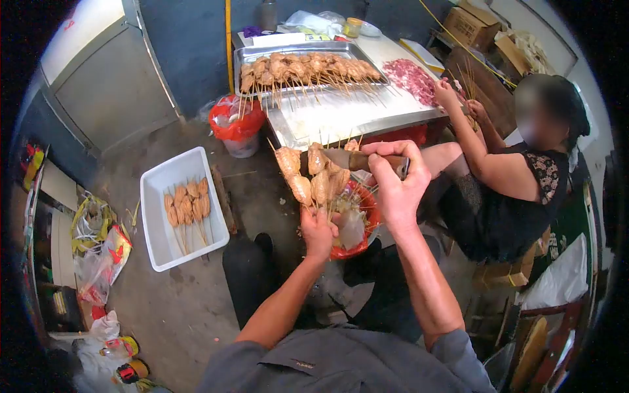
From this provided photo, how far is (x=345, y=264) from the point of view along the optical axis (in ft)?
2.690

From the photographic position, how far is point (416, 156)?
0.705 feet

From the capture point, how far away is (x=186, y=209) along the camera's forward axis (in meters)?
0.572

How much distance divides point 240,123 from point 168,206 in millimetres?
416

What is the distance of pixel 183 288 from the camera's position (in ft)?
2.222

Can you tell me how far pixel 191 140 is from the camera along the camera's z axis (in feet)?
3.193

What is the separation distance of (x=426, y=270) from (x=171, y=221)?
71.6 cm

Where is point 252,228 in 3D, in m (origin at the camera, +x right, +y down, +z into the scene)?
(-0.263, 0.116, 0.841)

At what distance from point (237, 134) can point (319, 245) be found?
1.835 ft

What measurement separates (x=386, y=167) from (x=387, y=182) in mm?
18

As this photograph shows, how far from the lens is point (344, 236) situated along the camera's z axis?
642mm

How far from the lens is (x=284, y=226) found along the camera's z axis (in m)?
0.860

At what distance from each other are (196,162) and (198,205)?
6.19 inches

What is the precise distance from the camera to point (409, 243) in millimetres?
241

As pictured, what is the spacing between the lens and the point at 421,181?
21.4cm

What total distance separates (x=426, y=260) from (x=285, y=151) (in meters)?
0.343

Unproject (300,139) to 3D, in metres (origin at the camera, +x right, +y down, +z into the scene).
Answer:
(-0.029, -0.144, 0.450)

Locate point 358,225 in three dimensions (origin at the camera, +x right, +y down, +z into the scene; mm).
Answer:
(153, 82, 667)
